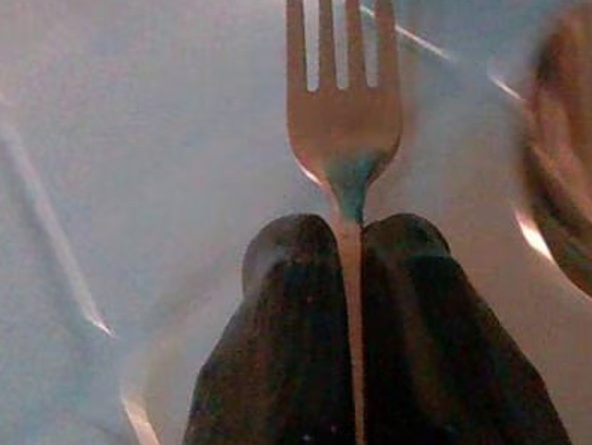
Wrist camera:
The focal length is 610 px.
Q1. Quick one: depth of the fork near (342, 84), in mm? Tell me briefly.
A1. The distance between the lens and the fork near (342, 84) is 119 mm.

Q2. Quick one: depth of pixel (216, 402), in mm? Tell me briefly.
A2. The distance between the lens and pixel (216, 402) is 63 mm.

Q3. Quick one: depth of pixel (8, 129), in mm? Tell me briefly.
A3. The distance between the lens and pixel (8, 129) is 180 mm.

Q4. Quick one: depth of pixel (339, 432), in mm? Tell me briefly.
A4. The distance between the lens and pixel (339, 432) is 61 mm.

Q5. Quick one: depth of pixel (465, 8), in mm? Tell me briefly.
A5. The distance between the lens and pixel (465, 8) is 149 mm.

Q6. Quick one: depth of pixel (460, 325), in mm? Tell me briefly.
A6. The distance between the lens and pixel (460, 325) is 67 mm.

